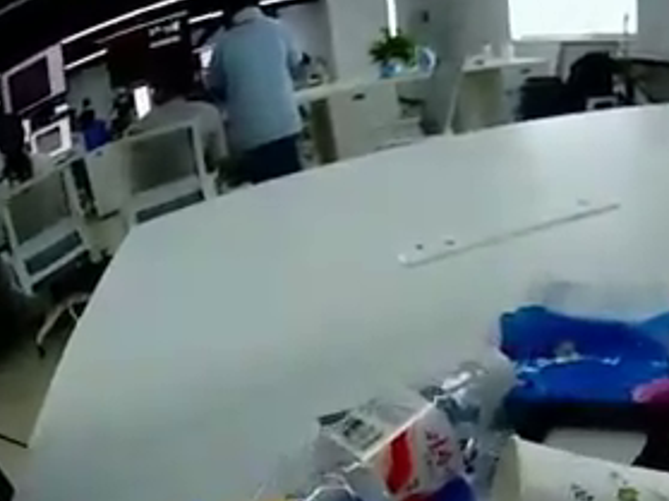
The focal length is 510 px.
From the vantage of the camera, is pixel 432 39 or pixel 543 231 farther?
pixel 432 39

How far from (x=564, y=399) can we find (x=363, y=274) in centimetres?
30.6

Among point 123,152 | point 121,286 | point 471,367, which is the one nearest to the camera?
point 471,367

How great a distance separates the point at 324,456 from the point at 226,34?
2639mm

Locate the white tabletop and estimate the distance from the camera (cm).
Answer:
(432,303), 46.2 cm

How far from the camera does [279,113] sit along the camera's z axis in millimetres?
2656

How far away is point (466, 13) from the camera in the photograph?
4899 millimetres

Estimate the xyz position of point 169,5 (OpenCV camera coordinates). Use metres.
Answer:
(-2.224, -2.821, 5.405)

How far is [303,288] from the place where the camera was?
562mm

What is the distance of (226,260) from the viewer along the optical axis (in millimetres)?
710

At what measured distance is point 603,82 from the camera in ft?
7.742

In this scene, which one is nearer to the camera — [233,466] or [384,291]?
[233,466]

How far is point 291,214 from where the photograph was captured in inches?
32.52

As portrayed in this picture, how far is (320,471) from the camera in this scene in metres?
0.229

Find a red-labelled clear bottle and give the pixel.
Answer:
(392, 449)

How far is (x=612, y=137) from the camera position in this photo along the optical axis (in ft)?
2.918

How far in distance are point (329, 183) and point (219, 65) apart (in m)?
1.914

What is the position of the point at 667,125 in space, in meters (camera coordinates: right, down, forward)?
(0.719, -0.302, 0.936)

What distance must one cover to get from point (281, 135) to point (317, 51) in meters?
3.798
